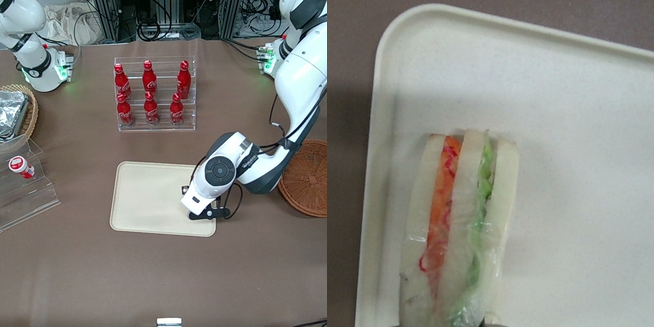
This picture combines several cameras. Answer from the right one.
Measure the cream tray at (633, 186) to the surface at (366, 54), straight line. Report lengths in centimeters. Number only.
19.1

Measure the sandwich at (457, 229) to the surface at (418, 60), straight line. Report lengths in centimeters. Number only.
11.0

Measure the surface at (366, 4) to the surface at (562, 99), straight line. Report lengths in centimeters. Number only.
12.7

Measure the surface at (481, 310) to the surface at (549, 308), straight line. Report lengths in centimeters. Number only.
13.8

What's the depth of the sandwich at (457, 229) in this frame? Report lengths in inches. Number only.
5.7

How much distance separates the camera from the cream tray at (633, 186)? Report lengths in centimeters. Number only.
22.6

